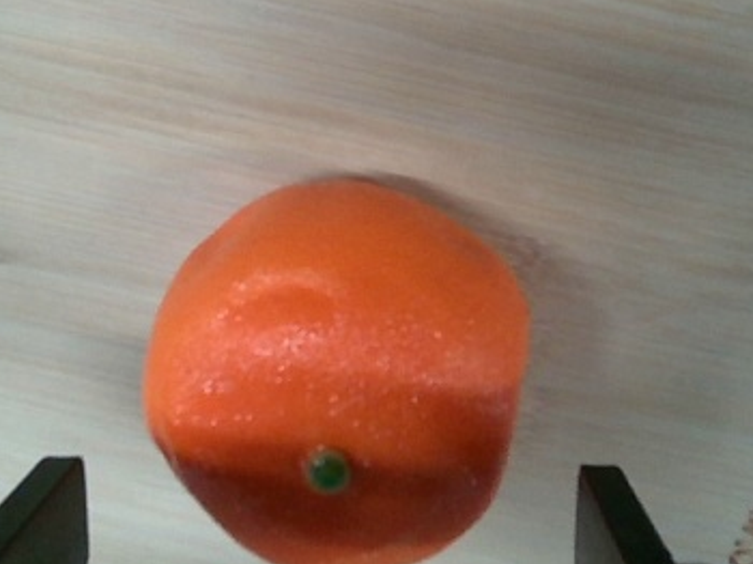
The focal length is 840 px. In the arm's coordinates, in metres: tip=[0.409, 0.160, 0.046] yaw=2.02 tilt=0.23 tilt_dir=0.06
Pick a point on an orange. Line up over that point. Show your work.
Orange: pixel (338, 345)
Going straight down, the gripper lands at: (333, 509)
Gap right in the image ≈ 0.004 m
Gap up in the image ≈ 0.041 m
Image right, in the arm's axes = (cos(yaw), sin(yaw)) = (cos(2.02), sin(2.02)) = (-0.434, 0.901)
Image up, in the arm's axes = (-sin(yaw), cos(yaw)) = (-0.901, -0.434)
Move = gap right × image right + gap up × image up = 0.004 × (-0.434, 0.901) + 0.041 × (-0.901, -0.434) = (-0.039, -0.014) m
Goal = tip + move = (0.409, 0.160) + (-0.039, -0.014) = (0.370, 0.146) m
Distance to move = √((-0.039)² + (-0.014)²) = 0.041 m
Lined up before moving (within 0.02 m)? 0.041 ≥ 0.02, so no
